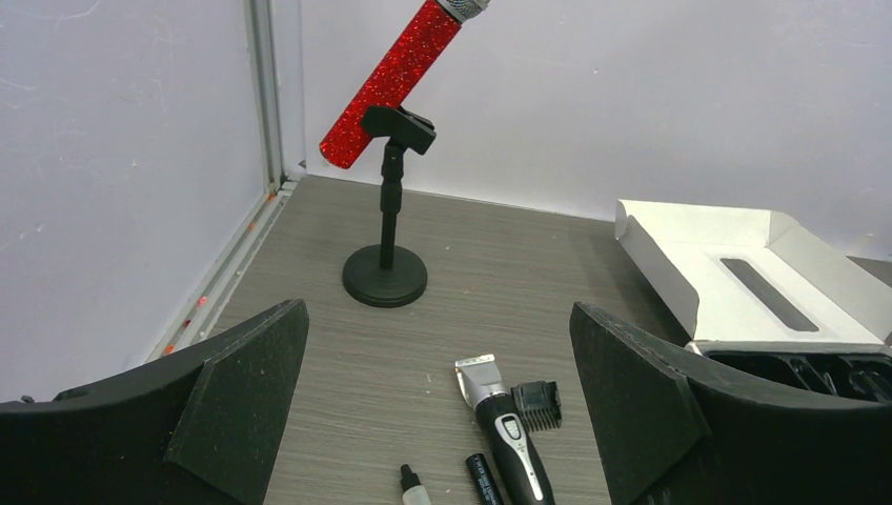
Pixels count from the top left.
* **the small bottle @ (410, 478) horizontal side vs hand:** left
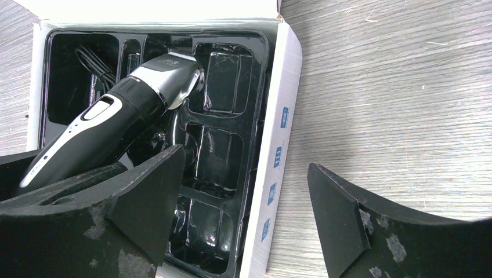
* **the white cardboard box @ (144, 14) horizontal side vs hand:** left
